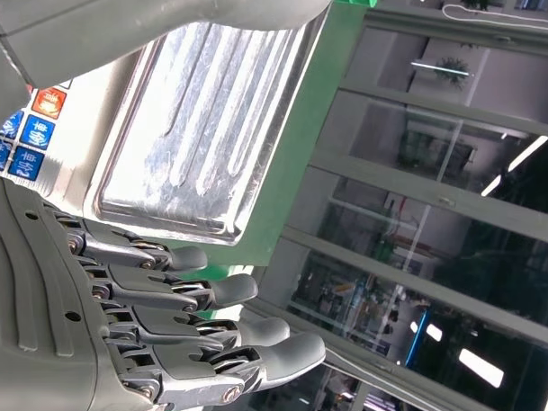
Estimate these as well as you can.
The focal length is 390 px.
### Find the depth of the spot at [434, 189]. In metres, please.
2.83

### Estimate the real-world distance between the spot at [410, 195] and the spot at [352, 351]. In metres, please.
1.16

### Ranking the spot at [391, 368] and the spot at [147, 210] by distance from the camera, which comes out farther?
spot at [391, 368]

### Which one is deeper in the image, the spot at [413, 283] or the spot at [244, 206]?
spot at [413, 283]

